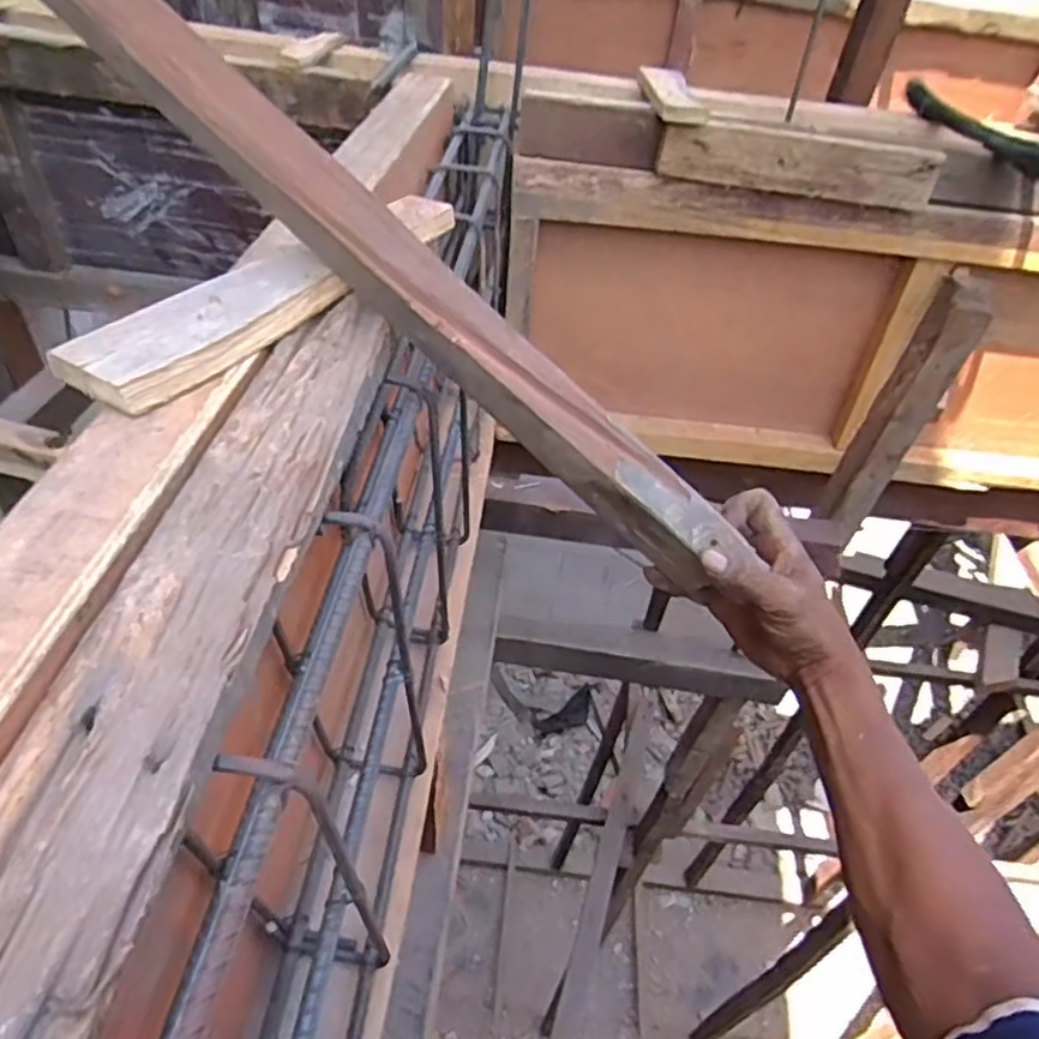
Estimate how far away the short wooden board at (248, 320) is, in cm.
53.6
